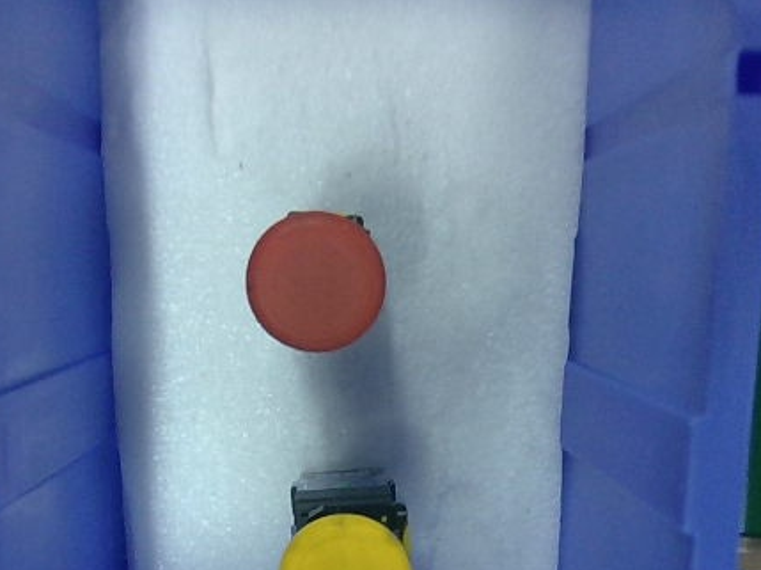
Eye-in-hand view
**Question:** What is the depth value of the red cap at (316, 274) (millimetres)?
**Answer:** 218

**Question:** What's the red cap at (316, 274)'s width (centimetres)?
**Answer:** 3.7

